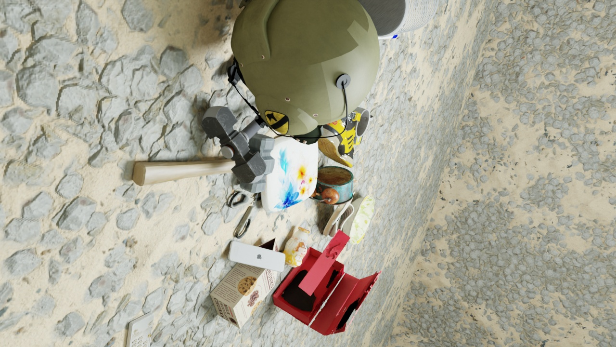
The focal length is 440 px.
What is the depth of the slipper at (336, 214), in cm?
136.4
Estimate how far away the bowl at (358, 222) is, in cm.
160.5
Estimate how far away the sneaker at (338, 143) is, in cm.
119.2
